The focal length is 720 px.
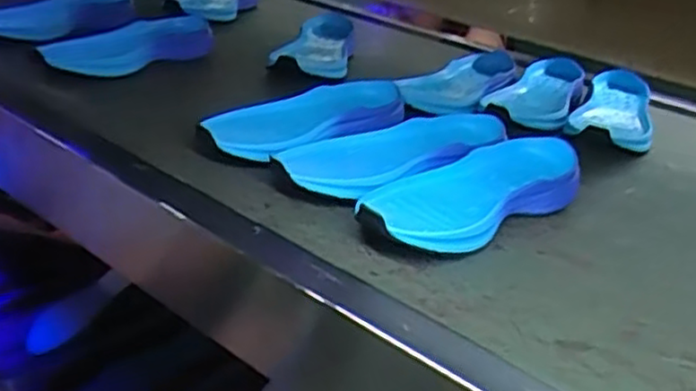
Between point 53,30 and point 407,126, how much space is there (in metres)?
0.564

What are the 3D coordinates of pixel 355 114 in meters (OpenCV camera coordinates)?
(0.008, -0.087, 0.763)

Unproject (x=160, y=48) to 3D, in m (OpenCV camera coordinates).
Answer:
(-0.251, -0.196, 0.955)

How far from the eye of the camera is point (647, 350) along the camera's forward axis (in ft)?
1.582

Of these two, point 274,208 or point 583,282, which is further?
point 274,208

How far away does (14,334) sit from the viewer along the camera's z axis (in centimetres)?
115.3

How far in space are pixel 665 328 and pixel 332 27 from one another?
2.631 ft

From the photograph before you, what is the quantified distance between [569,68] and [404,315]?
2.147ft

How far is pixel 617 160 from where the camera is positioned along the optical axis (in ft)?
2.679

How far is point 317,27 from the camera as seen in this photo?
113.0cm

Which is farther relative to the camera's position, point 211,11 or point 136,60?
point 211,11

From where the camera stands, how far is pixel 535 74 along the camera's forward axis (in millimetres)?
1010

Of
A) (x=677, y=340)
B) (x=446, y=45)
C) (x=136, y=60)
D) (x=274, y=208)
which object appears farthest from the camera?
(x=446, y=45)

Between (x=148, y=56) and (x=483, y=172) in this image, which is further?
(x=148, y=56)

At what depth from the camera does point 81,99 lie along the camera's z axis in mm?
821

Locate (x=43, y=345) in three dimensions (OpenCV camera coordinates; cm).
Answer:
(-48.0, 23.7, 112.8)

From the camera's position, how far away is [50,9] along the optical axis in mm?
1035

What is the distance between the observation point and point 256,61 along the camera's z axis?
0.996 metres

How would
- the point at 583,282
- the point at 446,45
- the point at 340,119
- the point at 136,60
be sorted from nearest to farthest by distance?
the point at 583,282, the point at 340,119, the point at 136,60, the point at 446,45

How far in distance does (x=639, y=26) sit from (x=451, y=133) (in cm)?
49.5

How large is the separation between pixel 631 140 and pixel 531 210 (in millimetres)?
262

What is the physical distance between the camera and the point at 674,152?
86.3cm

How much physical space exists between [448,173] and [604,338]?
220 mm
